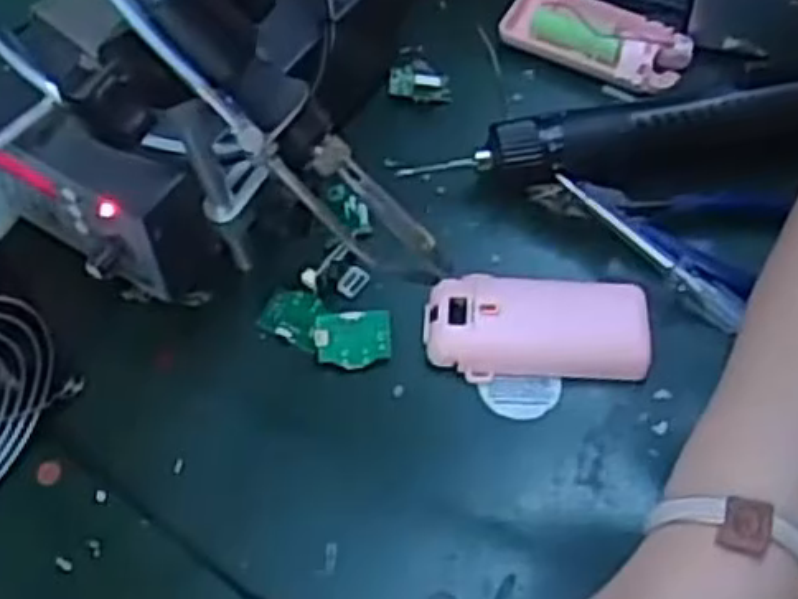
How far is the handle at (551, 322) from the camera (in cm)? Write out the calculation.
Endpoints: (423, 327), (650, 327)
True size ~ 9.7 cm
Size in pixels = 650 - 423 = 227 px
Focal length ~ 1060 px
Distance = focal length * true size / size in pixels = 1060 * 9.7 / 227 = 45.3 cm
